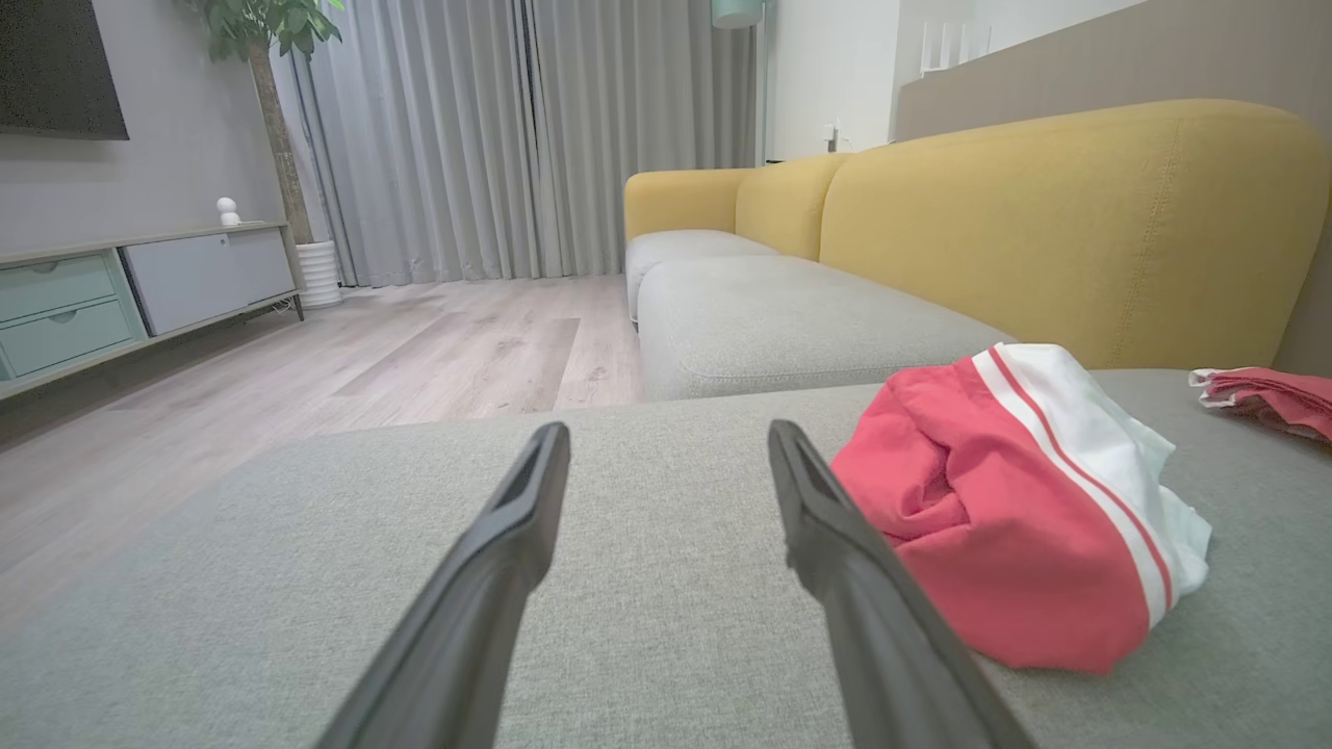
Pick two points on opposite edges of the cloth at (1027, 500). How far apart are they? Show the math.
Real span ~ 15.8 cm
Edges: (902, 371), (1151, 628)
Apparent span = sqrt((1151 - 902)**2 + (628 - 371)**2) = 358 px
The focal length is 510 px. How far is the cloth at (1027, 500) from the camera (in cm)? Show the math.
Depth = focal length * real span / apparent span = 510 * 15.8 / 358 = 22.5 cm
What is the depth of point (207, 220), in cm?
232.8
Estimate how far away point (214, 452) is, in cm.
123.4
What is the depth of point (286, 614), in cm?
24.5
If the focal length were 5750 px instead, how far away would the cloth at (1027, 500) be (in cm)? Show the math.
Depth = focal length * real span / apparent span = 5750 * 15.8 / 358 = 253.8 cm
